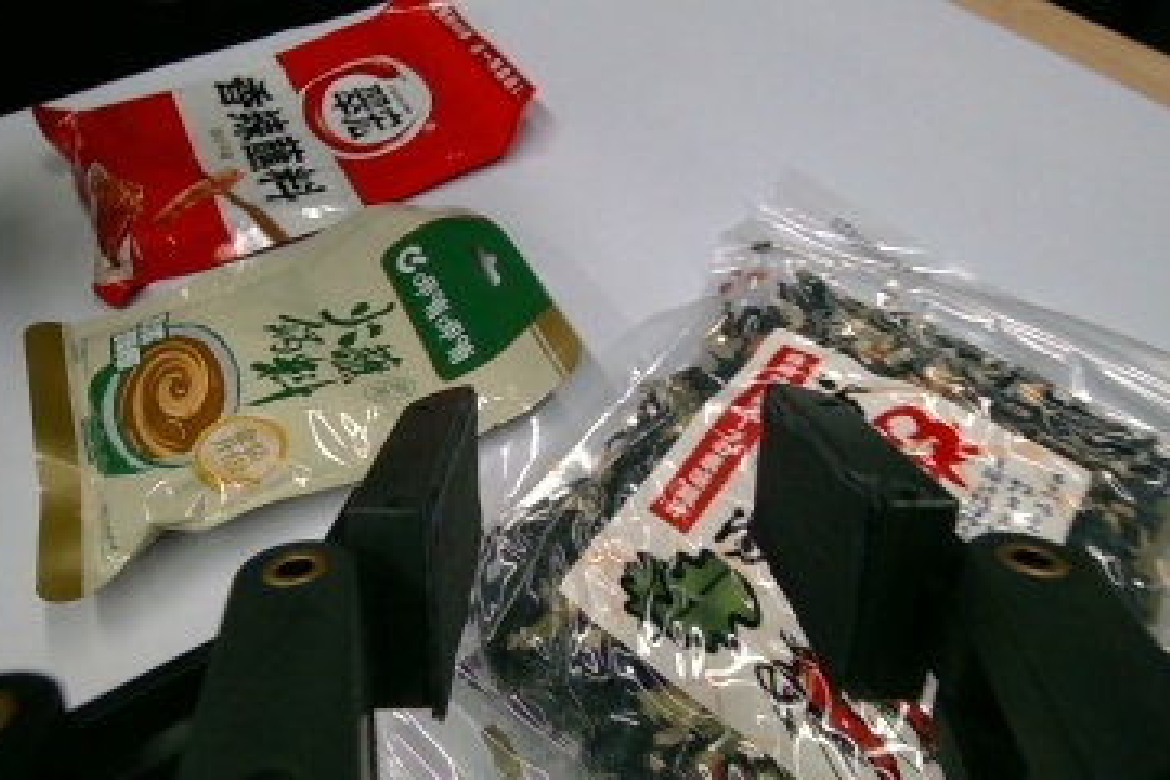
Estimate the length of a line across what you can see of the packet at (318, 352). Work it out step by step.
True size ≈ 17.7 cm
Opposite edges: (41, 467), (528, 266)
Size in pixels = √((528 − 41)² + (467 − 266)²) = 527 px
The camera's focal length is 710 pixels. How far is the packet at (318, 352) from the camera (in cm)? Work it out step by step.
Distance = focal length × true size / size in pixels = 710 × 17.7 / 527 = 23.8 cm
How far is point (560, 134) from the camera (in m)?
0.340
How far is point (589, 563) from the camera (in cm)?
19.1
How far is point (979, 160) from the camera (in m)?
0.304
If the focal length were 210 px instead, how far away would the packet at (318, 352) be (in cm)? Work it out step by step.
Distance = focal length × true size / size in pixels = 210 × 17.7 / 527 = 7.1 cm
